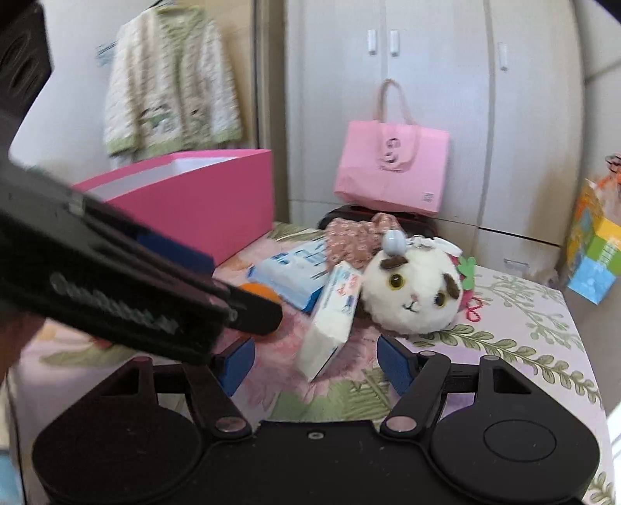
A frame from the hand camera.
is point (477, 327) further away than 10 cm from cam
Yes
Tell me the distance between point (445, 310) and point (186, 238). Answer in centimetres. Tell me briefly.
Straight line: 22.9 cm.
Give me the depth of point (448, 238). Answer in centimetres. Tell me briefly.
92.8 cm.
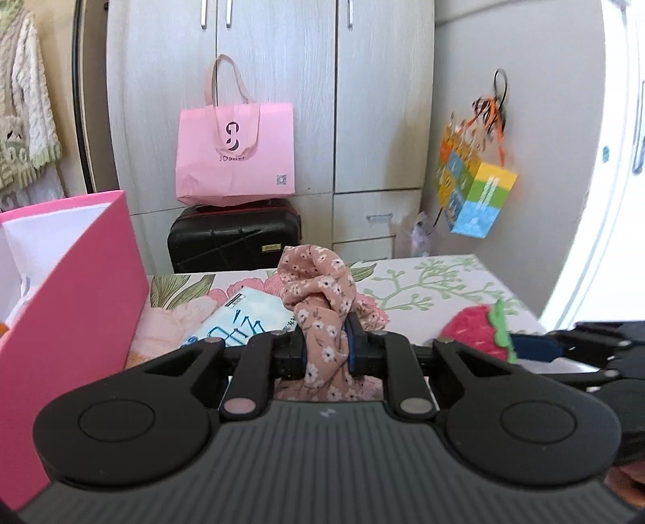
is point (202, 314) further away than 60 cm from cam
No
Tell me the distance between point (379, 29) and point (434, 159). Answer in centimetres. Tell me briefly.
Straight line: 48.6 cm.
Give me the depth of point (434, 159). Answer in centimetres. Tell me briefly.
97.9 cm.
